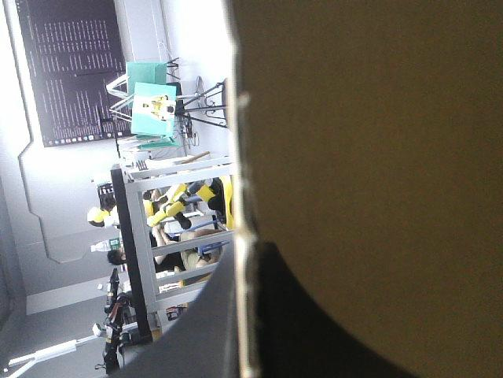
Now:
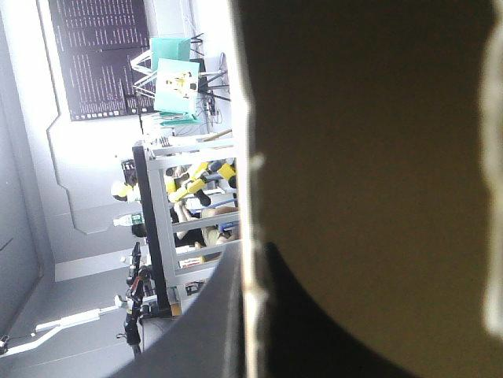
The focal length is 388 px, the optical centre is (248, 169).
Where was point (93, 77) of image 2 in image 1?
[67, 102]
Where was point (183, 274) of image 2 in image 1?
[164, 299]
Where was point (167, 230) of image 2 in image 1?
[147, 254]
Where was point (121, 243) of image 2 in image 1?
[97, 271]
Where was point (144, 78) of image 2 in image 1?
[120, 102]
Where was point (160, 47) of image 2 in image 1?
[136, 71]
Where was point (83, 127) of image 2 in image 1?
[57, 152]
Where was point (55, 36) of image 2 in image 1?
[27, 62]
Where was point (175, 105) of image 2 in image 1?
[152, 128]
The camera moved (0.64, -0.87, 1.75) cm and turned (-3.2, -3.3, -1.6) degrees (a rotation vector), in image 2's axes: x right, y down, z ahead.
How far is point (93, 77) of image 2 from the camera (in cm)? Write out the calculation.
Same point in image 1: (67, 102)
Lens distortion: small
Corrected for the turn = (67, 102) rotated by (3.2, 3.3, 1.6) degrees = (94, 77)
Disparity in x = 94 − 93 = 1 px, too small to triangulate
Estimated depth ≈ 584.1 cm
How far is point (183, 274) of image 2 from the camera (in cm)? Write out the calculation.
Same point in image 1: (164, 299)
Lens distortion: small
Corrected for the turn = (164, 299) rotated by (3.2, 3.3, 1.6) degrees = (185, 272)
Disparity in x = 185 − 183 = 2 px, too small to triangulate
Estimated depth ≈ 190.0 cm
